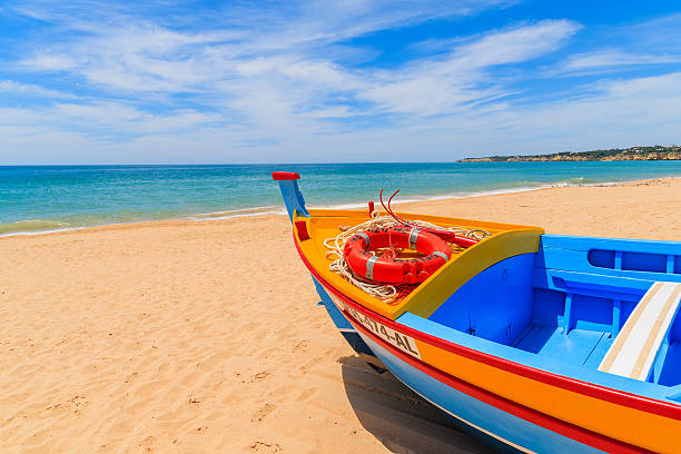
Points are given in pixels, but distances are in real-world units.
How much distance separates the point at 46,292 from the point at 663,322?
836 centimetres

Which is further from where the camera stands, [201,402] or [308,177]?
[308,177]

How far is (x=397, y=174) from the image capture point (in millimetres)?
64812

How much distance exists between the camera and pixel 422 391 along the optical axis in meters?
2.40

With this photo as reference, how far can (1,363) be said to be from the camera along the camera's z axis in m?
4.15

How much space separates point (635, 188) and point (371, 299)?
26199 mm

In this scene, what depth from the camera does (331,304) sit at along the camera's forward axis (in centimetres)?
324

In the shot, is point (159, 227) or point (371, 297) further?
point (159, 227)

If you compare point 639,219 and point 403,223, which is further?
point 639,219

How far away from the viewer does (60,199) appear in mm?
25500

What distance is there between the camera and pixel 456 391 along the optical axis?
6.66 ft

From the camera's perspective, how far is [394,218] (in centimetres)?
387

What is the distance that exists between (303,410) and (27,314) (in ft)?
16.2

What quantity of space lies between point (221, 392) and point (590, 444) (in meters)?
2.99

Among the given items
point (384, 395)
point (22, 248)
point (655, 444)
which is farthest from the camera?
point (22, 248)

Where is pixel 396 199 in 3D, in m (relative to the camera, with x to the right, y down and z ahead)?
(3.53, -1.71, 23.31)

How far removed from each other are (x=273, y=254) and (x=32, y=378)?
530cm

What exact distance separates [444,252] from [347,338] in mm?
1127

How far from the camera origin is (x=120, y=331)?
4.88m

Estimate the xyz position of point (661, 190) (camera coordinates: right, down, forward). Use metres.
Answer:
(16.91, -1.91, 19.56)

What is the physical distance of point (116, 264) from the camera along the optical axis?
8266mm

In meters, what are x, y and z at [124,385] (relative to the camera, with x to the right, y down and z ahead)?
(-2.15, 1.58, 3.69)

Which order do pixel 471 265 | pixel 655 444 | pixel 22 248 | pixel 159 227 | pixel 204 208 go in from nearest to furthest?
pixel 655 444 → pixel 471 265 → pixel 22 248 → pixel 159 227 → pixel 204 208
